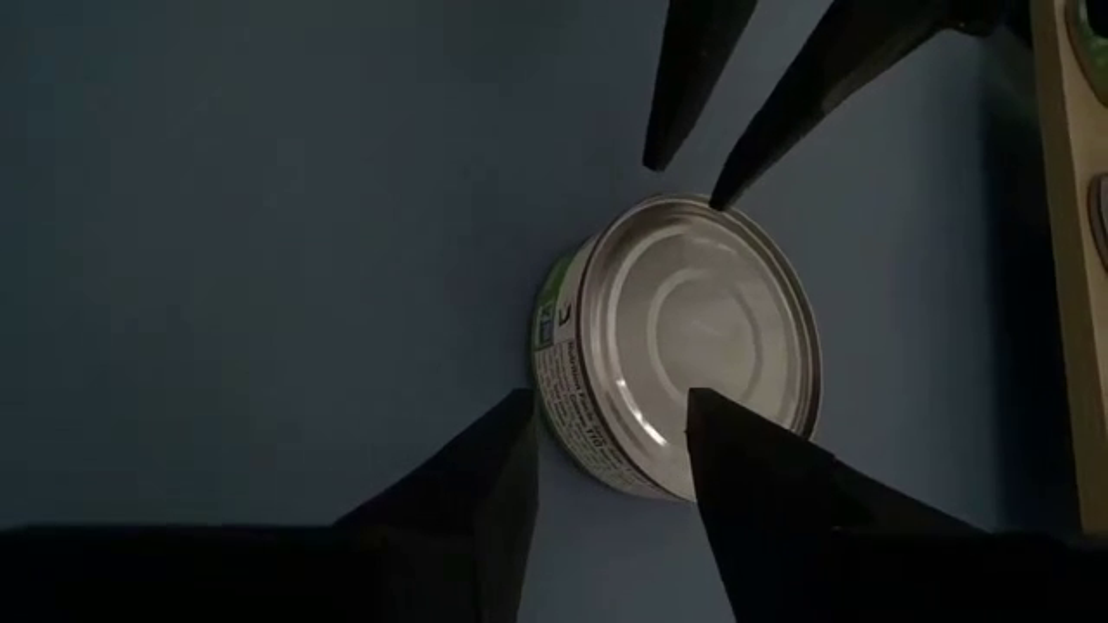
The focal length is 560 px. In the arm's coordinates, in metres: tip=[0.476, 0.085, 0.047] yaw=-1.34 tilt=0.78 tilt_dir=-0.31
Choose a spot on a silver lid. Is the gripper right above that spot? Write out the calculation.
Silver lid: at (695, 305)
Where the gripper would land: (509, 432)
Error right in the picture ≈ 0.040 m
Error up in the picture ≈ 0.033 m
Picture right, in the arm's axes = (cos(yaw), sin(yaw)) = (cos(-1.34), sin(-1.34)) = (0.229, -0.973)
Picture up, in the arm's axes = (-sin(yaw), cos(yaw)) = (0.973, 0.229)
Move = error right × picture right + error up × picture up = 0.040 × (0.229, -0.973) + 0.033 × (0.973, 0.229) = (0.041, -0.031) m
New position = tip + move = (0.476, 0.085) + (0.041, -0.031) = (0.517, 0.054) m
Length of the move = √(0.041² + (-0.031)²) = 0.051 m
Lined up (within 0.02 m)? 0.051 ≥ 0.02, so no
